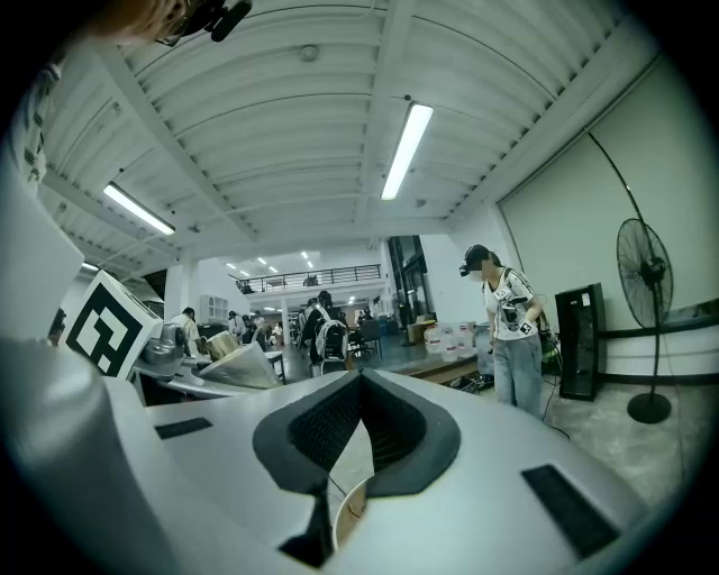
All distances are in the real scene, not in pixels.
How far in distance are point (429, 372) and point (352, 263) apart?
3.52 m

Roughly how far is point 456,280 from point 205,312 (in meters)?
6.05

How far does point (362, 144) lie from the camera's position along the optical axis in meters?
1.48

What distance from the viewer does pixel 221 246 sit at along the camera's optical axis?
264.6 cm

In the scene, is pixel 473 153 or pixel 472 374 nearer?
pixel 473 153

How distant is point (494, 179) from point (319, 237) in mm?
2941

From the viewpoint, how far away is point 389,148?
155.9 cm

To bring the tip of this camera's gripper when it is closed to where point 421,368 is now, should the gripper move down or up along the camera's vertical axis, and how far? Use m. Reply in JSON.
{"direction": "down", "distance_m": 1.206}

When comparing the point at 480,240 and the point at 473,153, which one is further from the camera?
the point at 480,240

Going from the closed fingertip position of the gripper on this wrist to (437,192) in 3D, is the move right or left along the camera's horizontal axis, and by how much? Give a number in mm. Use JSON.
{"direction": "right", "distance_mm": 1220}

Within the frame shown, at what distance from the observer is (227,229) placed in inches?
94.58

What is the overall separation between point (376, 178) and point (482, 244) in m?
2.01

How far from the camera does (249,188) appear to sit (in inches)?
69.86

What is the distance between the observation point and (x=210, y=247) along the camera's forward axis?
2624 mm

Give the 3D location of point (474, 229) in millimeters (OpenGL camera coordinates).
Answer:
(1991, 1032, -2577)

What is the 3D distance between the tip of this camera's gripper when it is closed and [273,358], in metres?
2.60

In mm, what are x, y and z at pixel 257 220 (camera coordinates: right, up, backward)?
(-1667, 1111, -2443)

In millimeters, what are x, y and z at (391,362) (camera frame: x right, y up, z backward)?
(578, -1360, -3003)

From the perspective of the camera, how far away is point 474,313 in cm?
284.1

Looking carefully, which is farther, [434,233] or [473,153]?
[434,233]

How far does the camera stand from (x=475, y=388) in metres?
1.77

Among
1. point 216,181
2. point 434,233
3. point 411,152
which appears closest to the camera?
point 411,152

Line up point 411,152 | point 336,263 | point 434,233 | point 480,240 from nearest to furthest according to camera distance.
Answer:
point 411,152
point 480,240
point 434,233
point 336,263

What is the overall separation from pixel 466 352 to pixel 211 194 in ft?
14.48

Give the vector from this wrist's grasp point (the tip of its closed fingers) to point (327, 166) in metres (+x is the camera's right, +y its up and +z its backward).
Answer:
(-0.373, 1.469, -1.617)

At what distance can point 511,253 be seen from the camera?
2014 millimetres

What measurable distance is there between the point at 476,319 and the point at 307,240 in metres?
3.44
